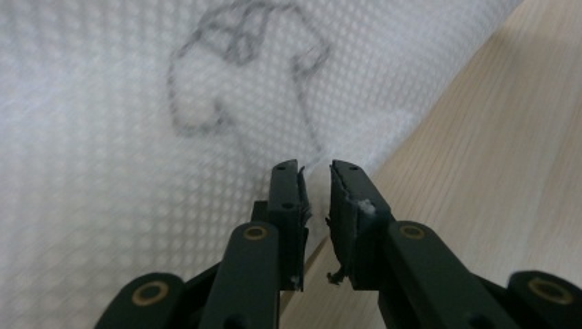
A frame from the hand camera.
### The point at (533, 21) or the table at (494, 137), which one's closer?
the table at (494, 137)

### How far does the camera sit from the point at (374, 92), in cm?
11.2 cm

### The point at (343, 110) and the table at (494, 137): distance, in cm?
7.0 cm

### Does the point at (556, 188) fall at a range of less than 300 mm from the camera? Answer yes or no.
yes

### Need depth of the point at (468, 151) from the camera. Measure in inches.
4.9 in

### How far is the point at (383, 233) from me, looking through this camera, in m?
0.069 m

